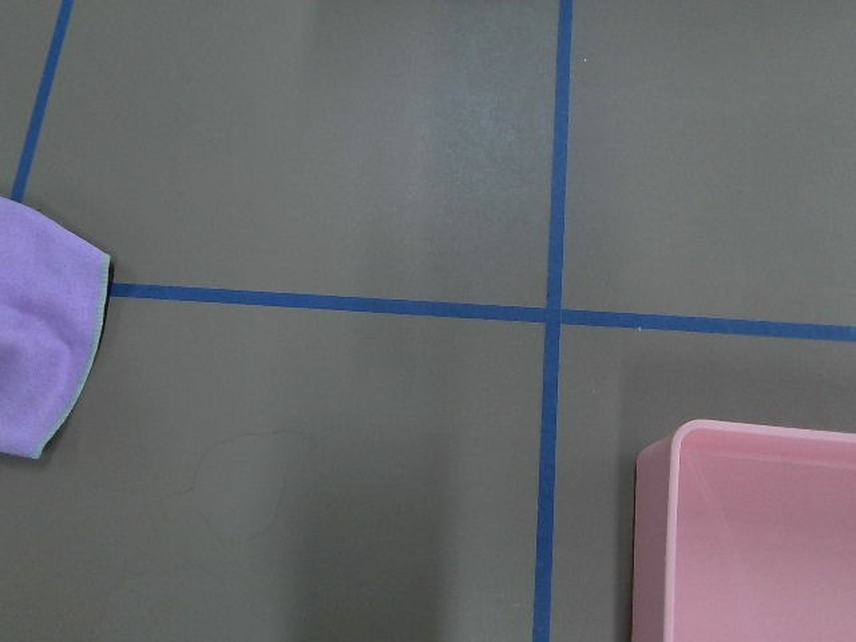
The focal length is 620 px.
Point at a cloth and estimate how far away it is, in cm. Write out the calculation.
Pixel: (55, 274)
Edge pixels: (54, 222), (54, 434)
Size in pixels = 434 - 222 = 212 px
Actual size ~ 14.9 cm
Depth = focal length * actual size / size in pixels = 620 * 14.9 / 212 = 43.6 cm
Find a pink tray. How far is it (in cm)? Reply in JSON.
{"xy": [744, 555], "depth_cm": 37.7}
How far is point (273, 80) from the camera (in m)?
0.47
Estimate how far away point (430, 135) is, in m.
0.45
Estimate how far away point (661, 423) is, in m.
0.40
